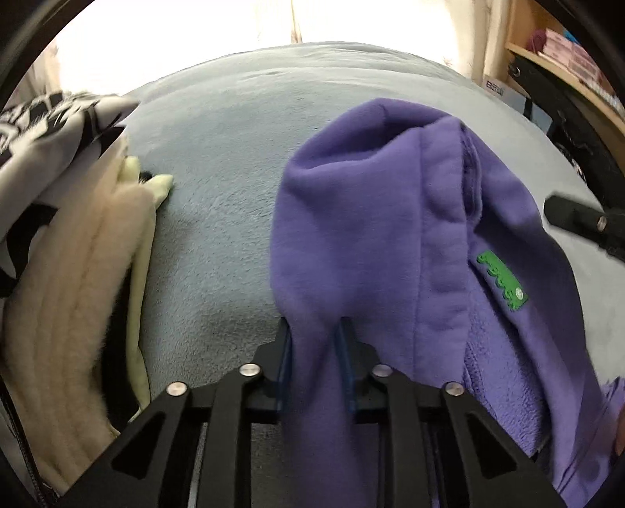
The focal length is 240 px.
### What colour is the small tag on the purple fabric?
The tag is green.

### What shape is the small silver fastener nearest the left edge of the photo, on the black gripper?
It is round.

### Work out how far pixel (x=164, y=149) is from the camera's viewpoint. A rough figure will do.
0.20 metres

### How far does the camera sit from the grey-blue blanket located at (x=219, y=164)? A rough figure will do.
0.18 metres

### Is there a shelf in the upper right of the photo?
Yes, there is.

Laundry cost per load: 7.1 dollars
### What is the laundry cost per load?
The laundry cost per load is 7.1 dollars.

